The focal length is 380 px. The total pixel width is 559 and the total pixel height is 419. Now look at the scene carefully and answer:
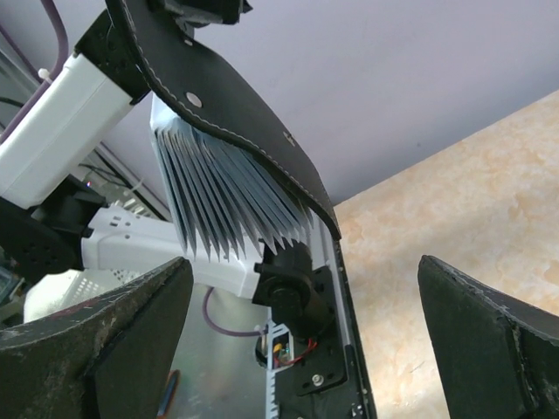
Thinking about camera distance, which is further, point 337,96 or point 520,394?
point 337,96

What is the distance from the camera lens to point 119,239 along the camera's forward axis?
0.425 metres

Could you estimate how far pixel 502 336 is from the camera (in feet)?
0.262

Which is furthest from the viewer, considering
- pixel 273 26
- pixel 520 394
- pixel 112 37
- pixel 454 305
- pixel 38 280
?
pixel 273 26

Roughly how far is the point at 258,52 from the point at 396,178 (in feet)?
1.068

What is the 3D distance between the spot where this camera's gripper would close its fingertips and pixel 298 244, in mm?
351

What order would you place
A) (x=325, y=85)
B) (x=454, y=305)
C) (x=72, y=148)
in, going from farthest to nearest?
(x=325, y=85), (x=72, y=148), (x=454, y=305)

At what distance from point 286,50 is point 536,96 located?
46.4 centimetres

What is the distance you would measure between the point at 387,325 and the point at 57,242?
389mm

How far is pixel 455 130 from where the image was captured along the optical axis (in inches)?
27.20

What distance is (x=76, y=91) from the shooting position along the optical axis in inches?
12.81

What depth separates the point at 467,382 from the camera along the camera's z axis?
0.322 feet

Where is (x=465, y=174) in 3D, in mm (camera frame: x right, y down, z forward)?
(300, -57, 581)

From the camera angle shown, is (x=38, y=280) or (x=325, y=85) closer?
(x=38, y=280)

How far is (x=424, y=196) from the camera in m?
0.600

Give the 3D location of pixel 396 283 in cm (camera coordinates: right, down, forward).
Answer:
(16.4, 10.3, 51.1)

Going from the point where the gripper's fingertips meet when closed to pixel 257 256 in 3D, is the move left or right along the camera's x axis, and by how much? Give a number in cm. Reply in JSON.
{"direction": "left", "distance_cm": 3.6}

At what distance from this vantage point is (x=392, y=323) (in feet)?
1.546

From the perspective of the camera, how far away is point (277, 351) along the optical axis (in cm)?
54.3

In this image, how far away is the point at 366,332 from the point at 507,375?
1.420 feet

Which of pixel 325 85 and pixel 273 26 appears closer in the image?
pixel 273 26

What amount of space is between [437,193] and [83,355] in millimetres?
592

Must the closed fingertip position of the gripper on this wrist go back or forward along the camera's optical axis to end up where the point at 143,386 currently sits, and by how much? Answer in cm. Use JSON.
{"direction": "back", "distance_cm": 4.0}

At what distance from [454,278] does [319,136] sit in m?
0.622

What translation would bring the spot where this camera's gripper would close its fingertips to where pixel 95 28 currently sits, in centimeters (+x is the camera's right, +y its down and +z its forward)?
(-14.6, -15.6, 14.3)

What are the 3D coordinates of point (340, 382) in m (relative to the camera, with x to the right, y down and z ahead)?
(0.074, 0.210, 0.449)

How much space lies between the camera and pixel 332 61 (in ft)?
2.080
